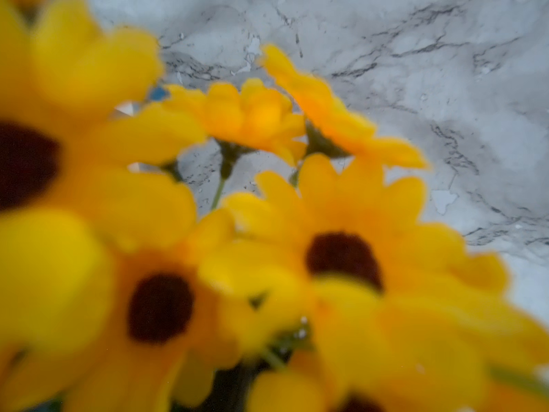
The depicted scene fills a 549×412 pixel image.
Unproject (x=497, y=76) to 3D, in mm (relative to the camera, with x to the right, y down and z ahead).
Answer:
(142, -77, 141)

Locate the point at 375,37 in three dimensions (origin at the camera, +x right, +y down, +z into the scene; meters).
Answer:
(0.069, -0.106, 0.153)

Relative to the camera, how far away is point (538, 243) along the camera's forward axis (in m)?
0.139

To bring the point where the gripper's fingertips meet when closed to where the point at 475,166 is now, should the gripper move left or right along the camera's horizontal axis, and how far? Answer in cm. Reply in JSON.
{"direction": "right", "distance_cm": 12.7}

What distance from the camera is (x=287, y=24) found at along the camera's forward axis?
0.164 meters

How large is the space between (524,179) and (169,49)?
26.3cm

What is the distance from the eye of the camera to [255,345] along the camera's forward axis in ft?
0.200

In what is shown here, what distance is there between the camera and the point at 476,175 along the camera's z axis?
145 mm

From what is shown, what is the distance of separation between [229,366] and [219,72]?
0.578ft

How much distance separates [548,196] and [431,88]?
9.6 cm

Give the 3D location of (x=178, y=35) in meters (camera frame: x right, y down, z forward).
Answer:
(-0.073, -0.122, 0.179)

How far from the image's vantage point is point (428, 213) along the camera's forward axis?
0.151 meters

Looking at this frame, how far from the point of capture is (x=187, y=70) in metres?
0.179

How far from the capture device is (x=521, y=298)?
0.463ft

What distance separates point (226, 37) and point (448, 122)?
0.544 ft

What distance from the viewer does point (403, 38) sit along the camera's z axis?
0.150m

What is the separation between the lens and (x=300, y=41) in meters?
0.163

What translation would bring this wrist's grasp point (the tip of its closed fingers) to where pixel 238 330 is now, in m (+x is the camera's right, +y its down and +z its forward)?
(-0.014, -0.019, -0.033)

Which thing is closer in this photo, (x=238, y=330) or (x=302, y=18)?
(x=238, y=330)

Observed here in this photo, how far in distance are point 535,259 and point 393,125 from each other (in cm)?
12.0

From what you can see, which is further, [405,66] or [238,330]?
[405,66]

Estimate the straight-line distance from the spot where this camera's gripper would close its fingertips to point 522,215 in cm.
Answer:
16.7

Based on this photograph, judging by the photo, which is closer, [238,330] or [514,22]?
[238,330]

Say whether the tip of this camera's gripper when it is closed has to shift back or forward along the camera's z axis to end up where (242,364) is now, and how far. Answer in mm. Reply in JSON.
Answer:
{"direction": "back", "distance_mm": 29}
